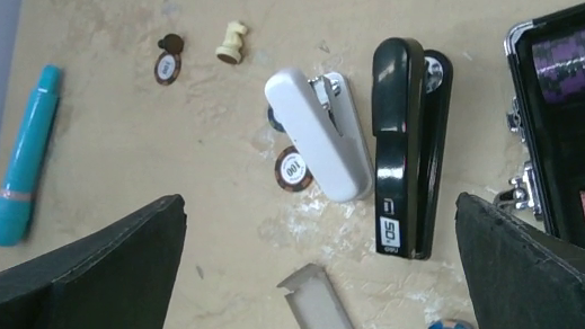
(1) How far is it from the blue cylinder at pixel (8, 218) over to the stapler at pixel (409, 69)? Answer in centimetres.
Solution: 55.0 centimetres
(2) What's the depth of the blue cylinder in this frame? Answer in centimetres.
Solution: 60.1 centimetres
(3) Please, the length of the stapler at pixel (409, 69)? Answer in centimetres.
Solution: 14.0 centimetres
